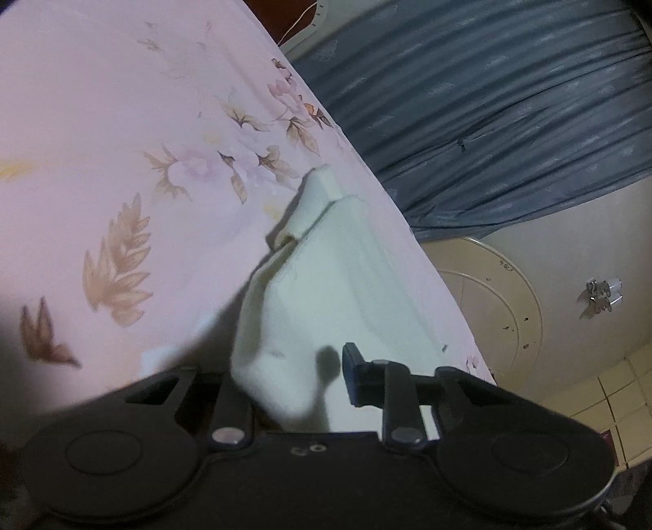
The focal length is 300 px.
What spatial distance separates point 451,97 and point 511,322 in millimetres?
1473

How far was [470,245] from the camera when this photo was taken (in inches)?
62.20

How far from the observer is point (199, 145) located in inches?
6.03

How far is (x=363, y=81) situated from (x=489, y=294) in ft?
4.74

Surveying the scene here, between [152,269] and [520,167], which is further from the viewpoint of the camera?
[520,167]

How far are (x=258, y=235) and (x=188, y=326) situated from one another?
7.4cm

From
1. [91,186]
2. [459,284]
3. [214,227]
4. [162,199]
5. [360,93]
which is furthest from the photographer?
[459,284]

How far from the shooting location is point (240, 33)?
0.26 m

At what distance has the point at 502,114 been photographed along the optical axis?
1.14 metres

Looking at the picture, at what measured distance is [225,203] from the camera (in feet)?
0.50

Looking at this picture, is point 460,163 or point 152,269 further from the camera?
point 460,163

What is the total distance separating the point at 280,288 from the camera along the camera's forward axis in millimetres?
132

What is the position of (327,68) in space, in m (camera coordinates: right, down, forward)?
(0.040, -1.032, 1.236)

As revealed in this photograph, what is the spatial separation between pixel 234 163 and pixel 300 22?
1548mm

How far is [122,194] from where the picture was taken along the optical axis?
10.0cm

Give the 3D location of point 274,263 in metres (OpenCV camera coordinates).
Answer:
(-0.023, -0.007, 0.151)

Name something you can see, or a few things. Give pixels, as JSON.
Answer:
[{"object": "cloth", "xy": [334, 285]}]

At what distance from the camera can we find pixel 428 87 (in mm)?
1192
